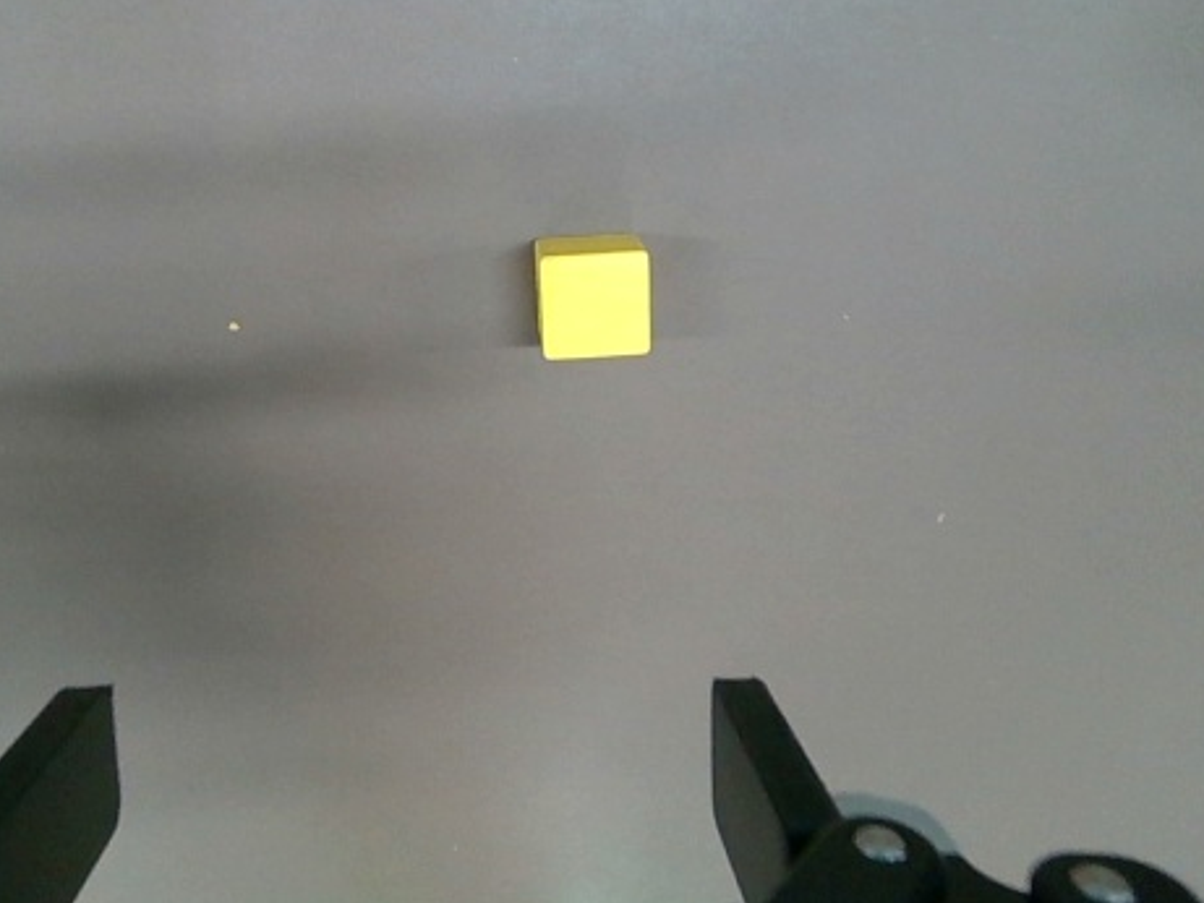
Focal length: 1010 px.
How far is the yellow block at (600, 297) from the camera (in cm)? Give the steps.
Real span ≈ 5.0 cm
Endpoints: (539, 297), (649, 297)
Span in the image = 649 − 539 = 110 px
Depth = focal length × real span ÷ span in the image = 1010 × 5.0 ÷ 110 = 45.9 cm
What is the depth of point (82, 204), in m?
0.498
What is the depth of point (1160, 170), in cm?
49.1
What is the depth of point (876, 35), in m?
0.474
